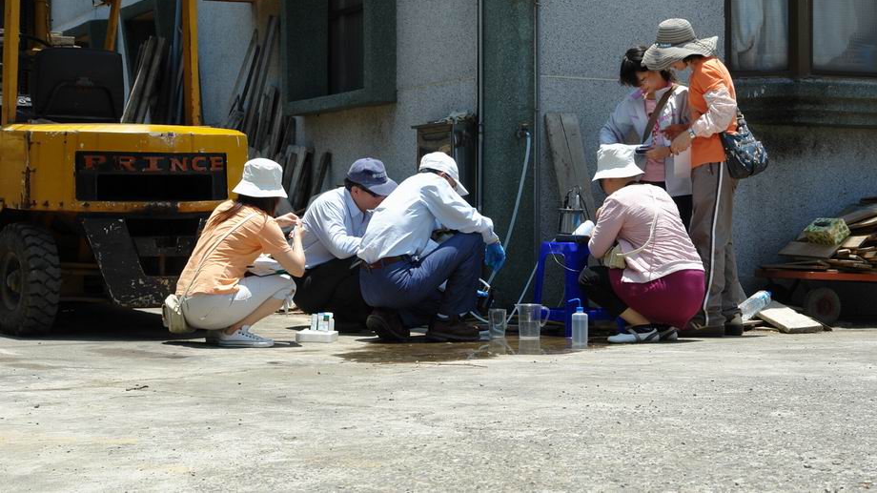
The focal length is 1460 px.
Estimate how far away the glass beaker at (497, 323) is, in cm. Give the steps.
Edges: (497, 308), (498, 338)
Actual size: about 20.3 cm
Size in the image = sqrt((498 - 497)^2 + (338 - 308)^2) = 30 px
Depth = focal length * actual size / size in the image = 1460 * 20.3 / 30 = 987.9 cm
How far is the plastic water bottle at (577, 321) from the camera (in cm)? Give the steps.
Edges: (578, 300), (577, 348)
Actual size: about 30.6 cm
Size in the image = sqrt((578 - 577)^2 + (348 - 300)^2) = 48 px
Depth = focal length * actual size / size in the image = 1460 * 30.6 / 48 = 930.8 cm
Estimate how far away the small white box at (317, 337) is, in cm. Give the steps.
Edges: (295, 336), (338, 335)
Actual size: about 28.7 cm
Size in the image = sqrt((338 - 295)^2 + (336 - 335)^2) = 43 px
Depth = focal length * actual size / size in the image = 1460 * 28.7 / 43 = 974.5 cm
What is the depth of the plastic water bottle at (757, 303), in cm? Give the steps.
Edges: (741, 316), (771, 293)
Actual size: about 27.5 cm
Size in the image = sqrt((771 - 741)^2 + (316 - 293)^2) = 38 px
Depth = focal length * actual size / size in the image = 1460 * 27.5 / 38 = 1056.6 cm
